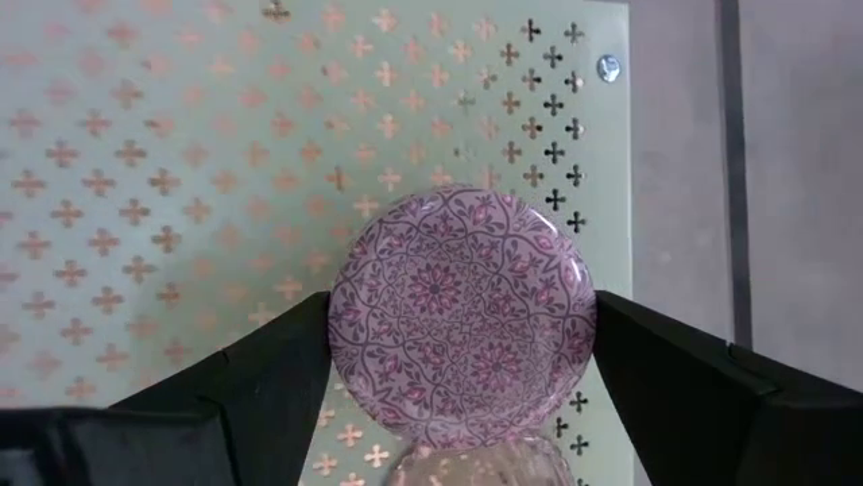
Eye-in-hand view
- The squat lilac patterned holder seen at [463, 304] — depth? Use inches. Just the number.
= 3.8
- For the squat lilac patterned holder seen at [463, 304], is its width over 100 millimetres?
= No
